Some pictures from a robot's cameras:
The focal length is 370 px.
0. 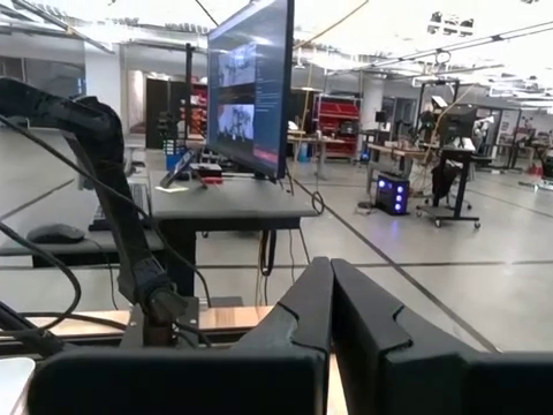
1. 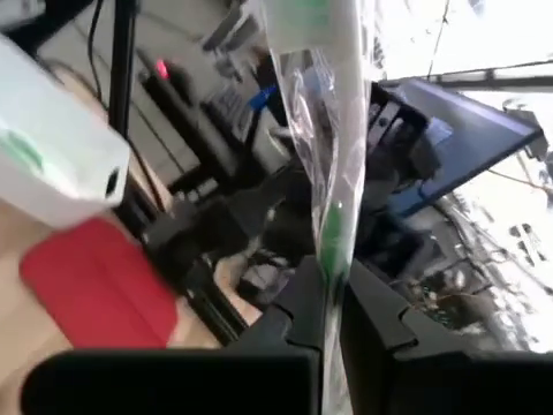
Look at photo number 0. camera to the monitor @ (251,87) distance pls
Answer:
~0.99 metres
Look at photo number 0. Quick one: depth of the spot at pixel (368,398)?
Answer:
~0.07 metres
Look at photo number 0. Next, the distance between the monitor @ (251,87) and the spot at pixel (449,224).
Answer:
~4.27 metres
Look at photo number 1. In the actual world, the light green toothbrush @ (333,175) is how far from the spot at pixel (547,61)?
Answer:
~2.70 metres
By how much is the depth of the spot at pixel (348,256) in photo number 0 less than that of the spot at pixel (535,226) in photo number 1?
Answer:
0.66 metres
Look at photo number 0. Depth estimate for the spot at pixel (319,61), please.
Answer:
~5.06 metres
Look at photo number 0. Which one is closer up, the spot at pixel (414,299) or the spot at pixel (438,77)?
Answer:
the spot at pixel (414,299)
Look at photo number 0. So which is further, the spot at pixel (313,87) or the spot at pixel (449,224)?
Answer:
the spot at pixel (313,87)
